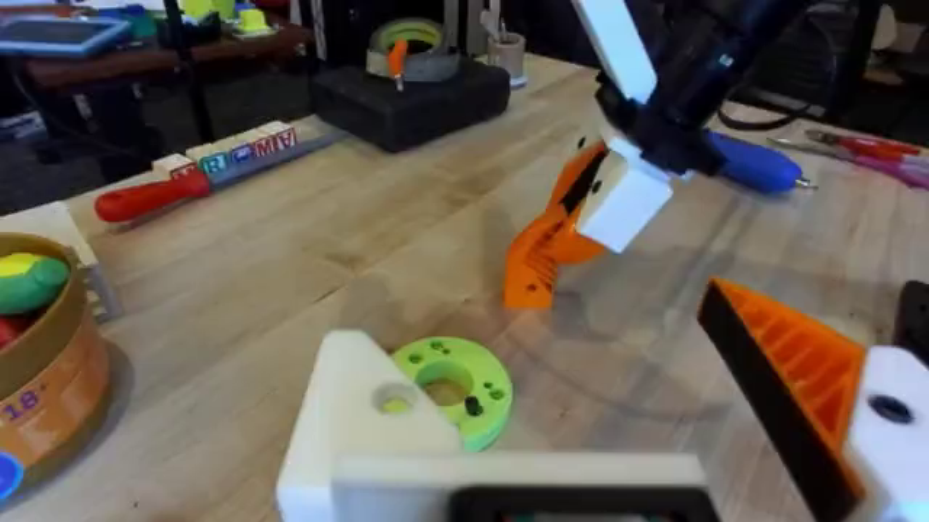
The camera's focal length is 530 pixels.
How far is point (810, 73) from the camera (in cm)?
148.1
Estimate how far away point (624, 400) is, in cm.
36.2
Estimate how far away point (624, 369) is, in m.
0.385
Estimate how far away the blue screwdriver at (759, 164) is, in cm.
59.2
